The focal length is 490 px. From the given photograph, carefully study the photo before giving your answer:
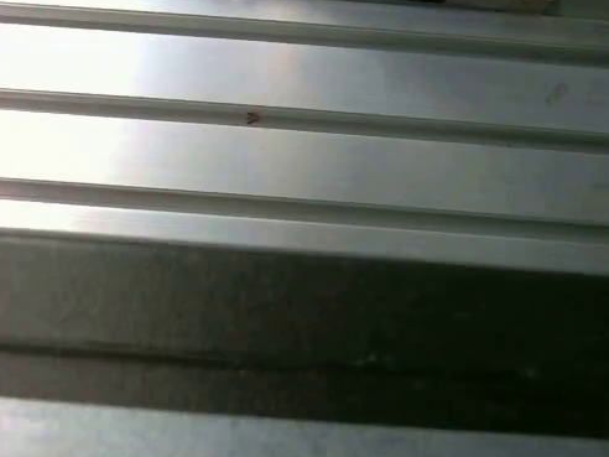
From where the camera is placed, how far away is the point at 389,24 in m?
0.228

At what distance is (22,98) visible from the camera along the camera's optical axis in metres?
0.211

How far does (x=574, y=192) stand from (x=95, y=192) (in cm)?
20.6

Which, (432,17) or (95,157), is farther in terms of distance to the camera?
(432,17)

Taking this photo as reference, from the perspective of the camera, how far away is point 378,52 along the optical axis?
0.746ft

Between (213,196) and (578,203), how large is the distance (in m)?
0.156

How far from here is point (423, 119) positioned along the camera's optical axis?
0.223 meters

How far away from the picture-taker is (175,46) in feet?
0.719

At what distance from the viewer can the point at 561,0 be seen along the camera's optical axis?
0.238 m

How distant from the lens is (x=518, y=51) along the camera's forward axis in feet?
0.767

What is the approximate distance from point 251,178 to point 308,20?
0.077 meters

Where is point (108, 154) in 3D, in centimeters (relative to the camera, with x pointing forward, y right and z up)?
(20.8, -8.5, 3.2)

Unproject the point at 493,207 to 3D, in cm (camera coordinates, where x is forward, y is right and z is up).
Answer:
(21.7, 8.0, 0.9)

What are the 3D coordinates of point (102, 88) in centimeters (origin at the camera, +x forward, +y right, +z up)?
(21.2, -8.9, 6.1)

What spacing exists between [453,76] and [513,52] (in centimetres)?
3.1

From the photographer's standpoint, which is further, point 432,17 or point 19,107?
point 432,17

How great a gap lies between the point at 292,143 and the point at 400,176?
4.9cm

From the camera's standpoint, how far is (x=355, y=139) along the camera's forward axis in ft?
0.722

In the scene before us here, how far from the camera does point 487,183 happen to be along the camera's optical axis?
219 millimetres

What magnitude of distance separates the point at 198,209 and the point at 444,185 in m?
0.106
